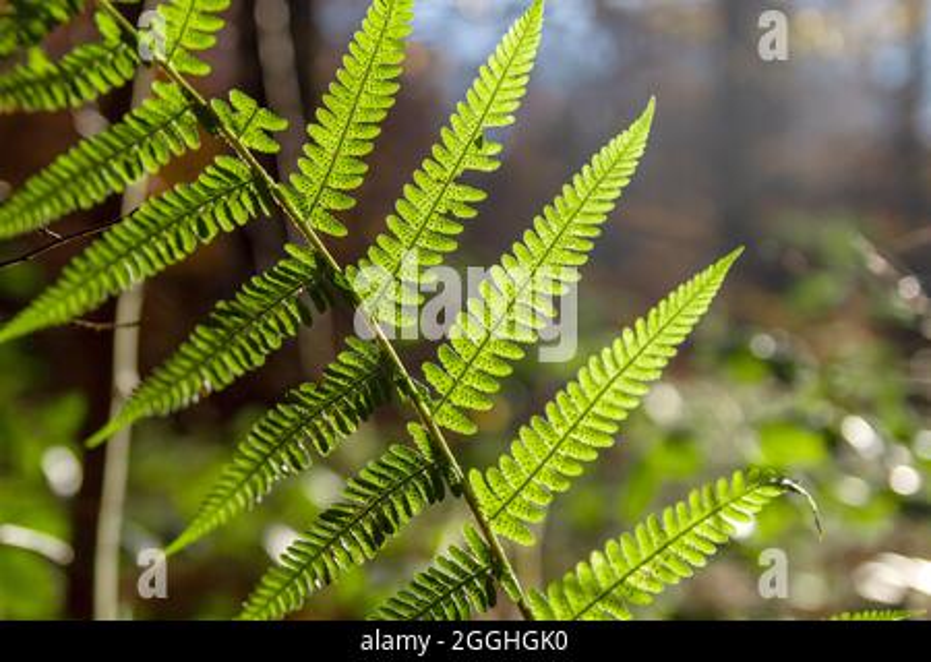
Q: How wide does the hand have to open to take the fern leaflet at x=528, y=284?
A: Around 0.7 in across.
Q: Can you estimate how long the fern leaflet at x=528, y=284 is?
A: 3.9 in, roughly.
